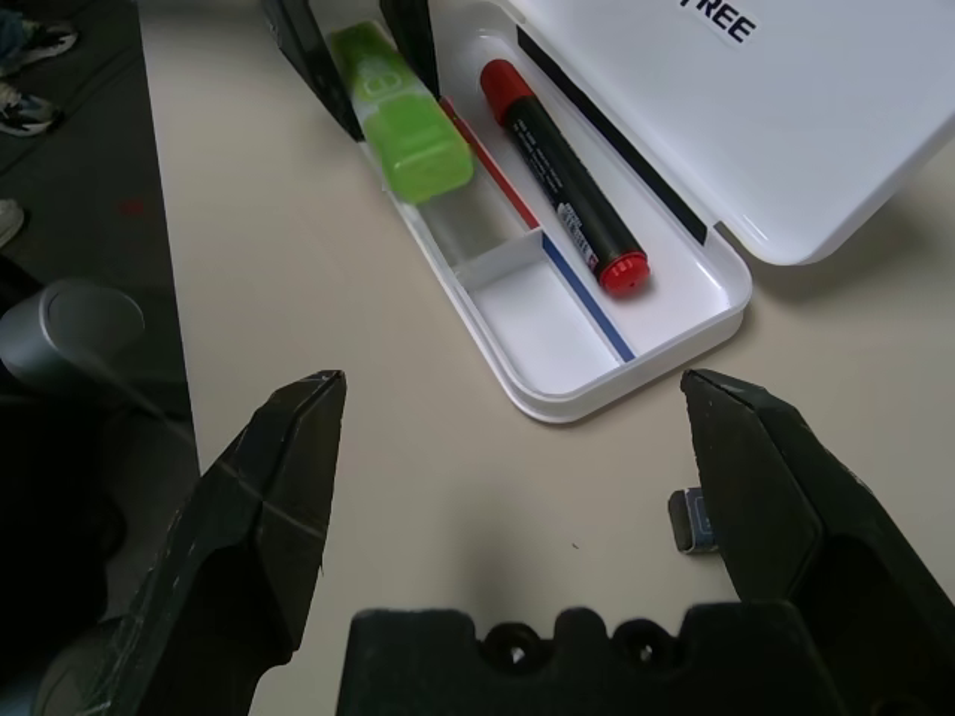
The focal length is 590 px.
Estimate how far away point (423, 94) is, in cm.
18.0
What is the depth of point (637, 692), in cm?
5.5
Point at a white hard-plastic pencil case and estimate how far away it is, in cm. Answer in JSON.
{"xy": [551, 366], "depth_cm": 19.5}
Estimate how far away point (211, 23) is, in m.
0.315
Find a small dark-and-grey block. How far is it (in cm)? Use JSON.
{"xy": [690, 522], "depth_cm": 15.5}
